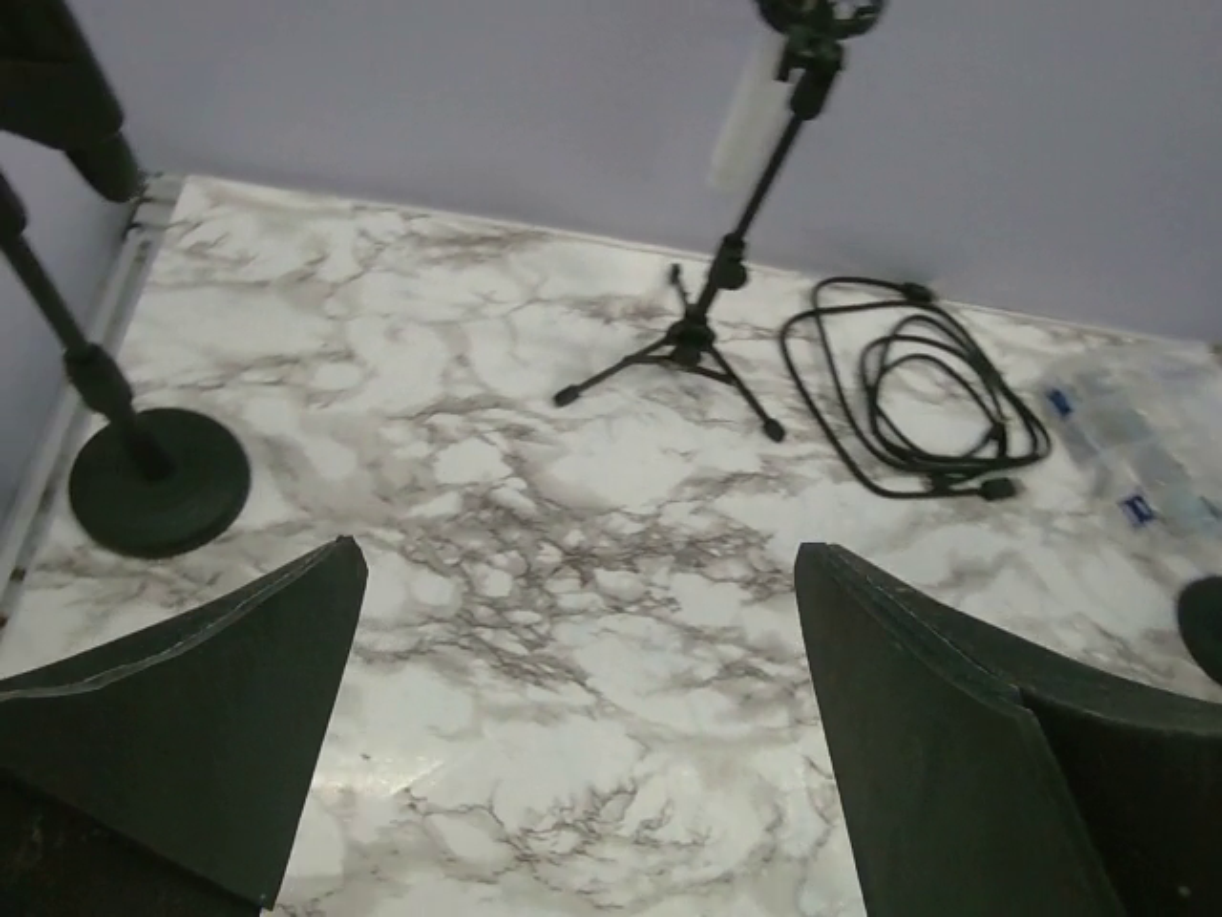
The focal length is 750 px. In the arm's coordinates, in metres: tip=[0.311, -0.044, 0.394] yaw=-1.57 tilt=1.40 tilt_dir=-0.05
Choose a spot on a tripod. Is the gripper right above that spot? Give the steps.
Tripod: at (812, 52)
Spot straight below the gripper: (461, 788)
Gap right in the image ≈ 0.136 m
Gap up in the image ≈ 0.340 m
Image right, in the arm's axes = (cos(yaw), sin(yaw)) = (cos(-1.57), sin(-1.57)) = (0.001, -1.000)
Image up, in the arm's axes = (-sin(yaw), cos(yaw)) = (1.000, 0.001)
Move = gap right * image right + gap up * image up = 0.136 * (0.001, -1.000) + 0.340 * (1.000, 0.001) = (0.340, -0.136) m
Target = tip + move = (0.311, -0.044) + (0.340, -0.136) = (0.651, -0.180) m
Length of the move = sqrt(0.340^2 + (-0.136)^2) = 0.366 m
Lined up (within 0.02 m)? 0.366 >= 0.02, so no
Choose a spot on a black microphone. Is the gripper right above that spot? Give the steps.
Black microphone: at (58, 96)
Spot straight below the gripper: (461, 788)
Gap right in the image ≈ -0.185 m
Gap up in the image ≈ 0.197 m
Image right, in the arm's axes = (cos(yaw), sin(yaw)) = (cos(-1.57), sin(-1.57)) = (0.001, -1.000)
Image up, in the arm's axes = (-sin(yaw), cos(yaw)) = (1.000, 0.001)
Move = gap right * image right + gap up * image up = -0.185 * (0.001, -1.000) + 0.197 * (1.000, 0.001) = (0.197, 0.185) m
Target = tip + move = (0.311, -0.044) + (0.197, 0.185) = (0.508, 0.141) m
Length of the move = sqrt(0.197^2 + 0.185^2) = 0.270 m
Lined up (within 0.02 m)? 0.270 >= 0.02, so no
